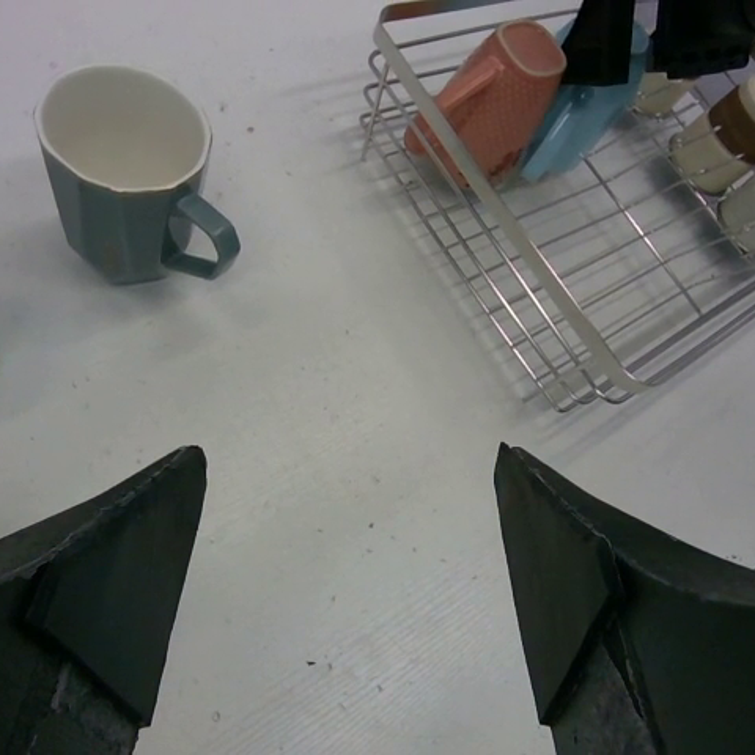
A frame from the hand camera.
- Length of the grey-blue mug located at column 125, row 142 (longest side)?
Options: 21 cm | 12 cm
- 12 cm
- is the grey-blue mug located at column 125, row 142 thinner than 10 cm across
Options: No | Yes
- Yes
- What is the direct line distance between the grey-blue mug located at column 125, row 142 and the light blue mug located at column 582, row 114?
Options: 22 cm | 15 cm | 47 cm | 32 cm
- 32 cm
